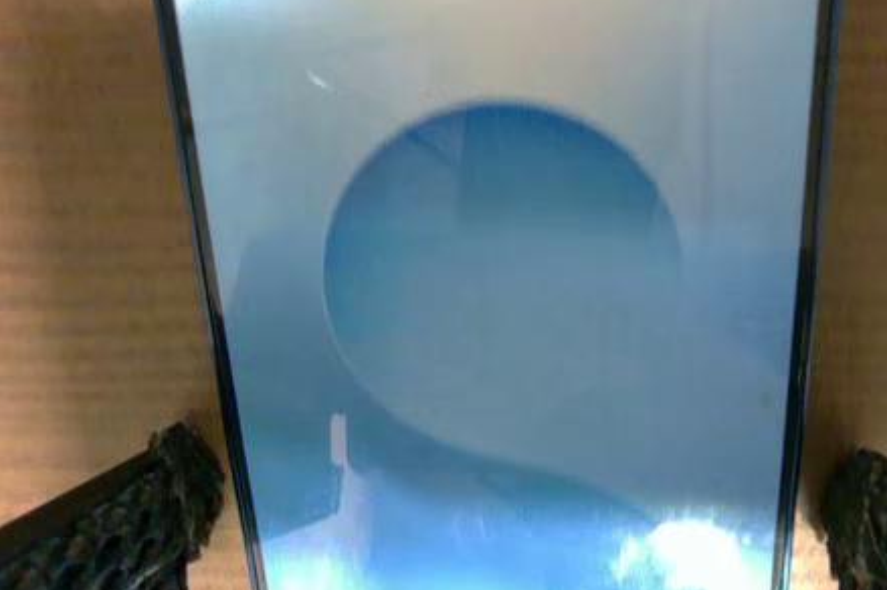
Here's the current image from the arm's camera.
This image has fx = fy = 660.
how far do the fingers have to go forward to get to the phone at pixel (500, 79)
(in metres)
0.010 m

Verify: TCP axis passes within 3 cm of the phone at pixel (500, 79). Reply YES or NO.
NO

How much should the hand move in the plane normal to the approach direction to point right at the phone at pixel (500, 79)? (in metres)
0.002 m left, 0.056 m up

